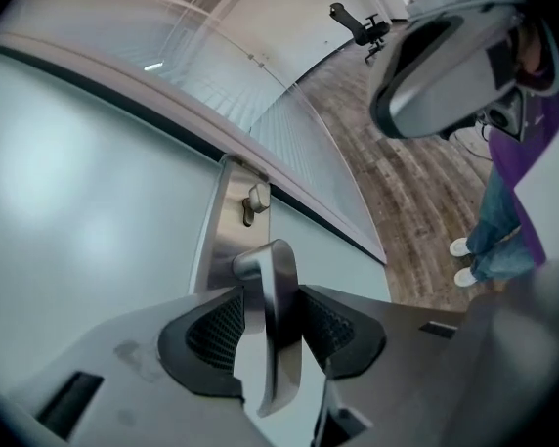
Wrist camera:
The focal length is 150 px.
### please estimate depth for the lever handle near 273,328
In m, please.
The lever handle near 273,328 sits about 0.079 metres away.

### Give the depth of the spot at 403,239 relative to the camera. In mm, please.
Looks like 722 millimetres.

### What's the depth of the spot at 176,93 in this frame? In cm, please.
Around 11.1 centimetres.

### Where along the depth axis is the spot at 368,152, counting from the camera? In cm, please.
Estimated at 104.0 centimetres.

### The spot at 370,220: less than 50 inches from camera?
Yes.

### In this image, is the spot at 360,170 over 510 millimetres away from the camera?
Yes.

